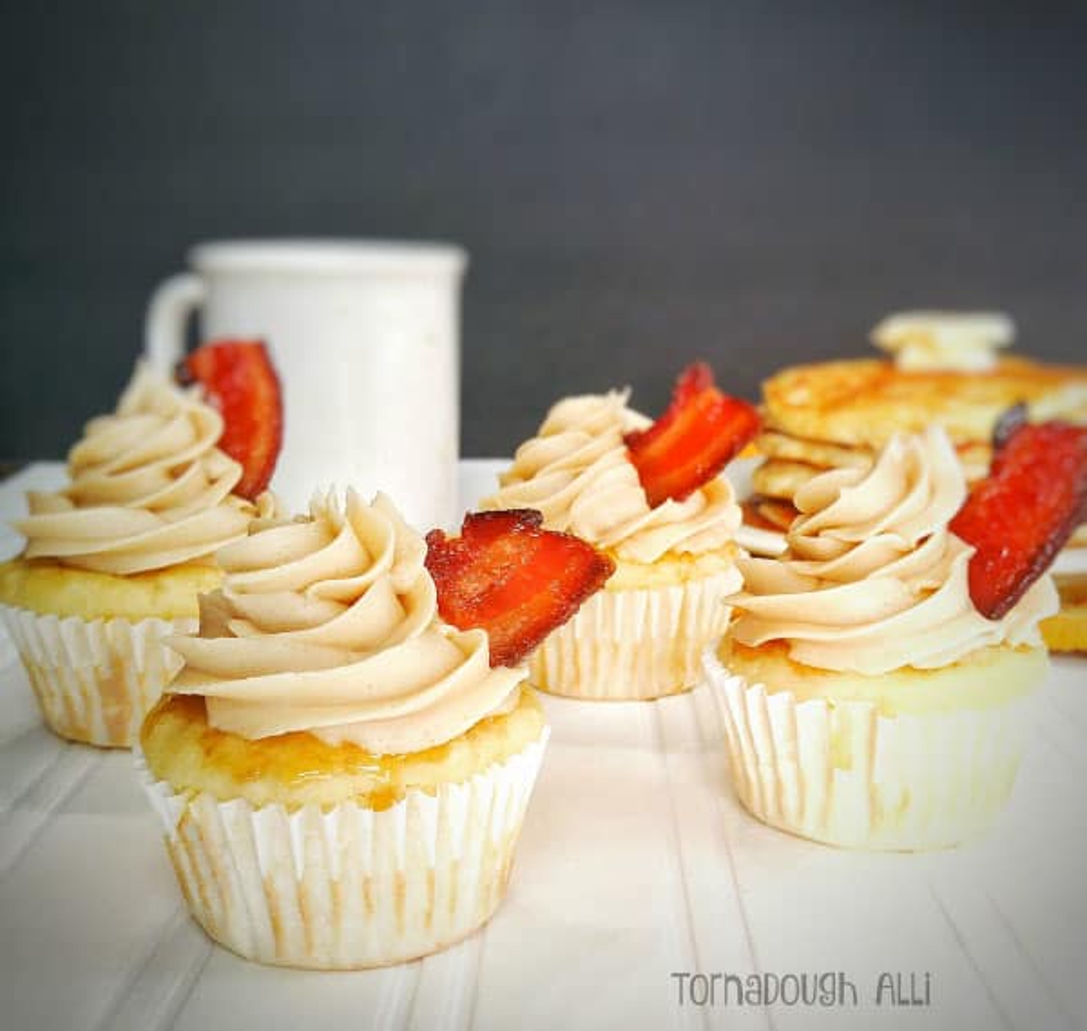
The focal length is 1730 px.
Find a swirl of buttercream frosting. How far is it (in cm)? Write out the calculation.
Location: (337, 636)
Endpoints: (203, 600), (519, 684)
Span in the image = √((519 − 203)² + (684 − 600)²) = 327 px
True span ≈ 5.6 cm
Depth = focal length × true span / span in the image = 1730 × 5.6 / 327 = 29.6 cm
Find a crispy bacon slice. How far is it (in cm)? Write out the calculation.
Location: (511, 578)
Endpoints: (430, 573), (602, 584)
Span in the image = √((602 − 430)² + (584 − 573)²) = 172 px
True span ≈ 3.1 cm
Depth = focal length × true span / span in the image = 1730 × 3.1 / 172 = 31.2 cm
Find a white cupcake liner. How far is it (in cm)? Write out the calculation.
Location: (346, 868)
Endpoints: (180, 883), (513, 850)
Span in the image = √((513 − 180)² + (883 − 850)²) = 335 px
True span ≈ 5.8 cm
Depth = focal length × true span / span in the image = 1730 × 5.8 / 335 = 30.0 cm
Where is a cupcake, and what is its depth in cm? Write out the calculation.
Location: (352, 736)
Endpoints: (261, 961), (468, 522)
Span in the image = √((468 − 261)² + (961 − 522)²) = 485 px
True span ≈ 8.3 cm
Depth = focal length × true span / span in the image = 1730 × 8.3 / 485 = 29.6 cm
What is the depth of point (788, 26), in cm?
37.6
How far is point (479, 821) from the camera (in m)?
0.304
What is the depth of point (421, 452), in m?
0.340
